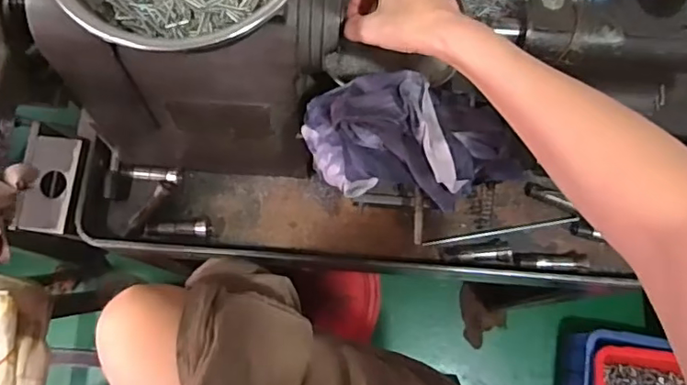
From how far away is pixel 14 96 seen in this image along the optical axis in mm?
472

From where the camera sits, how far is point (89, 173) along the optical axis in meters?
0.66

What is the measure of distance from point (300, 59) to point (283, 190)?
0.852ft

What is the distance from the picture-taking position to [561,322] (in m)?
1.30

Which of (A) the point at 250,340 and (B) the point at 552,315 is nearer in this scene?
(A) the point at 250,340

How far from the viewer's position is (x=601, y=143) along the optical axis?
0.31 metres

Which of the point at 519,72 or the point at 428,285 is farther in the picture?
the point at 428,285

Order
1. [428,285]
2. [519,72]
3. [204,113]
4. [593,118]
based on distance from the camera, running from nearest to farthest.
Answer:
1. [593,118]
2. [519,72]
3. [204,113]
4. [428,285]

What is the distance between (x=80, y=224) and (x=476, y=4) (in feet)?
1.77

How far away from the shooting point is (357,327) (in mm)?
933

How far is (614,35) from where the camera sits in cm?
44.7

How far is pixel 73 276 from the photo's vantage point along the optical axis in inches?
52.39

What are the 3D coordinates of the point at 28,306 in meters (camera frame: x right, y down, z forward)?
(-0.377, 0.137, 0.660)

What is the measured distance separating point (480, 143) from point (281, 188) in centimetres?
31.3

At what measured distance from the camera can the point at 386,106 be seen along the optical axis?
1.428 ft

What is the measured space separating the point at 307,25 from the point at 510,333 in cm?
107.1

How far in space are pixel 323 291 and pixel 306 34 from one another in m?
0.61

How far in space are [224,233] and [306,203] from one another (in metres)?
0.10

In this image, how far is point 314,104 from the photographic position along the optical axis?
1.583 ft

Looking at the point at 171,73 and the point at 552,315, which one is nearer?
the point at 171,73

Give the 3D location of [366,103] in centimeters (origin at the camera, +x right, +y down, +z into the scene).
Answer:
(1.8, -7.0, 43.4)

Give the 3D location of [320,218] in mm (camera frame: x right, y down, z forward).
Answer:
(-28, 32, 666)

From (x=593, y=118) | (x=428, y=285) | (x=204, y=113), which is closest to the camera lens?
(x=593, y=118)
